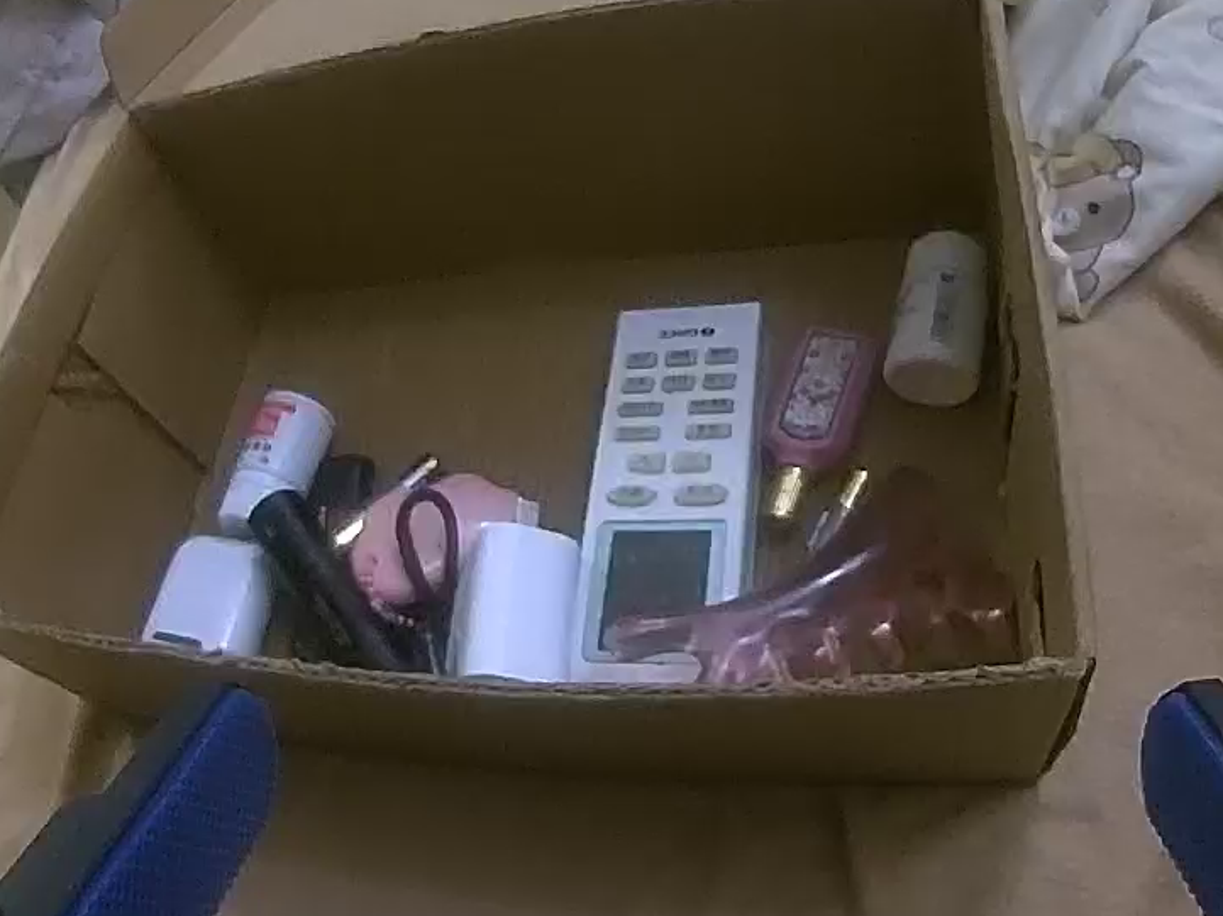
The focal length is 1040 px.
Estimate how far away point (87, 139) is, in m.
0.54
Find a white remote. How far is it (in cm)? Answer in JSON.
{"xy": [671, 474], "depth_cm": 28.6}
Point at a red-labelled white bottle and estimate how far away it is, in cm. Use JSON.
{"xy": [282, 452], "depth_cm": 31.7}
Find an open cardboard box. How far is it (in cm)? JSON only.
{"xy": [558, 720], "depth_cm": 19.3}
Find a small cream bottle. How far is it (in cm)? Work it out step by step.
Position in the image: (939, 317)
Endpoints: (925, 407), (959, 231)
Size in the image = √((959 - 925)² + (407 - 231)²) = 179 px
Real size ≈ 5.5 cm
Depth = focal length · real size / size in the image = 1040 · 5.5 / 179 = 32.0 cm
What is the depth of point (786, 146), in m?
0.31
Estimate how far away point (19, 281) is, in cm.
47.3
